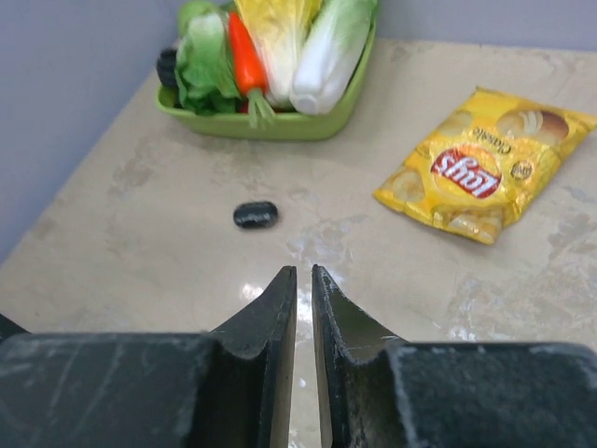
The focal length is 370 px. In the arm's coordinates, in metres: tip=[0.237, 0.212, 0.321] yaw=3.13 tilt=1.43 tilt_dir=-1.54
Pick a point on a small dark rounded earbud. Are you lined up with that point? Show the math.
Small dark rounded earbud: at (256, 215)
Where the gripper would land, going straight down: (375, 385)
Offset right in the picture ~ -0.145 m
Offset up in the picture ~ 0.225 m
Picture right, in the arm's axes = (cos(yaw), sin(yaw)) = (cos(3.13), sin(3.13)) = (-1.000, 0.012)
Picture up, in the arm's axes = (-sin(yaw), cos(yaw)) = (-0.012, -1.000)
Move = offset right * picture right + offset up * picture up = -0.145 * (-1.000, 0.012) + 0.225 * (-0.012, -1.000) = (0.142, -0.227) m
Target = tip + move = (0.237, 0.212) + (0.142, -0.227) = (0.379, -0.015) m
Length of the move = sqrt(0.142**2 + (-0.227)**2) = 0.268 m
Lined up (within 0.02 m)? 0.268 >= 0.02, so no
